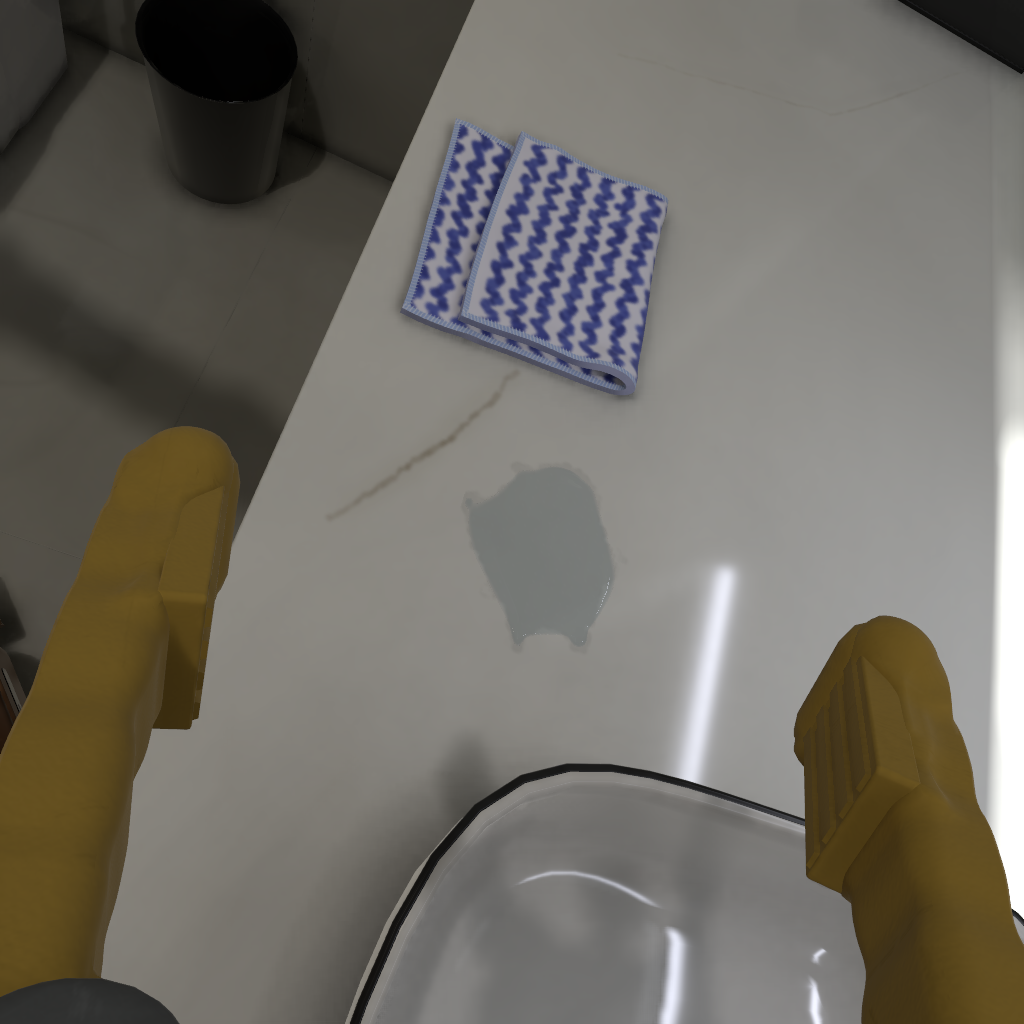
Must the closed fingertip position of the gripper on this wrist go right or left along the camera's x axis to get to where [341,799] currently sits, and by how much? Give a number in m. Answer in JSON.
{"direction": "left", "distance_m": 0.093}

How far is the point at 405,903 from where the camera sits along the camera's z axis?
285 millimetres

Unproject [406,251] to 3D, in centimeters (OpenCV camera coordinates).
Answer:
(-7.1, -17.4, 52.8)

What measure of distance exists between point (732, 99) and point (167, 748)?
0.659m

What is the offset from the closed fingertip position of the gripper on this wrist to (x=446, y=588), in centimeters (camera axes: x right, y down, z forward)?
(-4.3, 3.1, 33.1)

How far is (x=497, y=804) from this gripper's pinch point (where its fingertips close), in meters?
0.197

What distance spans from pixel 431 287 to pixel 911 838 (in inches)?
18.68

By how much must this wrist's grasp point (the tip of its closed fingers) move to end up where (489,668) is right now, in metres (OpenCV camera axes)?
(-0.017, 0.077, 0.325)

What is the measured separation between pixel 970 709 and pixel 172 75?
137.5cm

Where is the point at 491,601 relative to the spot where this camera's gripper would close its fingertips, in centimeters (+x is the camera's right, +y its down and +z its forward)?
(-1.6, 4.0, 33.7)

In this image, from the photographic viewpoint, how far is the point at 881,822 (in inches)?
4.02

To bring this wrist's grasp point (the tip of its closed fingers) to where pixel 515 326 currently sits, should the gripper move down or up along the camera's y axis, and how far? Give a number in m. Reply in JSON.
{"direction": "up", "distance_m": 0.137}

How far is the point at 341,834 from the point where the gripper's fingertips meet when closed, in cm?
32.7

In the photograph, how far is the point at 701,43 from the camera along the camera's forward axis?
0.687 meters

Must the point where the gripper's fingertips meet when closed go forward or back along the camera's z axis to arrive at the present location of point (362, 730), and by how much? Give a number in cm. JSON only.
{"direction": "forward", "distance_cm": 29.2}

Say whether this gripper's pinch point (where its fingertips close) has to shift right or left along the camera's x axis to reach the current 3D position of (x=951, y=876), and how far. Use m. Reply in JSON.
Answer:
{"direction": "right", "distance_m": 0.046}

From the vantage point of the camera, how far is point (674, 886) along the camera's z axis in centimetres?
41.8

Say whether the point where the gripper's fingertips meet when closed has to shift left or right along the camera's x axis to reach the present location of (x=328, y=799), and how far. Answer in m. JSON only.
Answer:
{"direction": "left", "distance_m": 0.100}

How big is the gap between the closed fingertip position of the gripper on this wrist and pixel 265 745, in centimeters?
32.3

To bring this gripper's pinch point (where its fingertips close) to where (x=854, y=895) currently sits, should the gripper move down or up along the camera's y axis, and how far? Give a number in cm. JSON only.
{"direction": "down", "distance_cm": 3.6}
